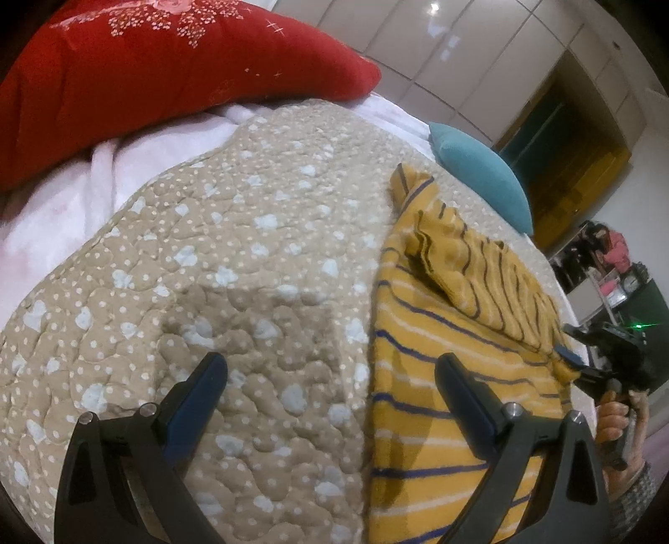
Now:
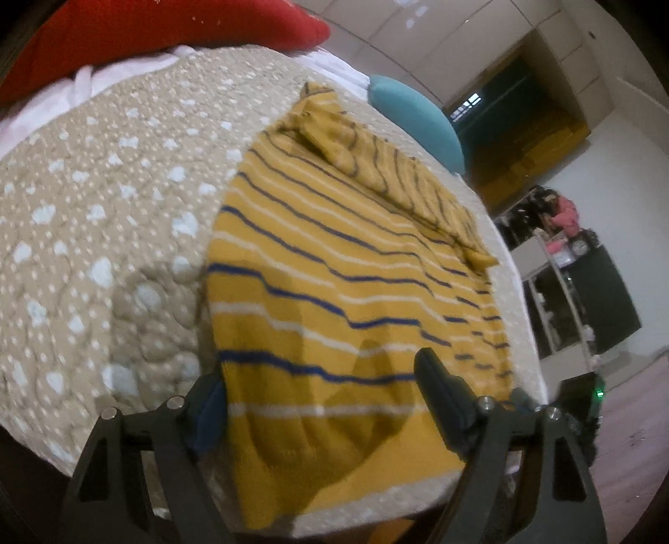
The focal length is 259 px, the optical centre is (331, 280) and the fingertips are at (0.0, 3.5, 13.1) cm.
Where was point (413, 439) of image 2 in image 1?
out of view
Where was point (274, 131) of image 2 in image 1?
[392, 271]
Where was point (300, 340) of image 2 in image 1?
out of view
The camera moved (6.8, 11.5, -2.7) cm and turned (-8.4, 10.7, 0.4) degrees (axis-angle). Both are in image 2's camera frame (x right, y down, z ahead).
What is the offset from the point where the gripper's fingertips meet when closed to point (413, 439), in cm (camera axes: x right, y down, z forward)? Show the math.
Match in image 1: out of view, so can't triangulate
Depth ~ 12.7 cm
Right of the camera ~ 4.9 cm
Down from the camera ~ 9.4 cm
Offset = (right, down, depth) - fingertips = (4.9, 9.4, 12.7) - (0.0, 3.5, 13.1) = (4.9, 5.9, -0.4) cm
Between the fingers? no
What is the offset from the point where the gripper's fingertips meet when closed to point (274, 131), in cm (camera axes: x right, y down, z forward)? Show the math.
Match in image 1: (392, 271)
Lens distortion: too large to triangulate
Depth ~ 22.4 cm
Right of the camera ~ -5.7 cm
Down from the camera ~ -15.0 cm
Offset = (right, down, depth) - fingertips = (-5.7, -15.0, 22.4) - (0.0, 3.5, 13.1) = (-5.7, -18.5, 9.3) cm
Between the fingers? no
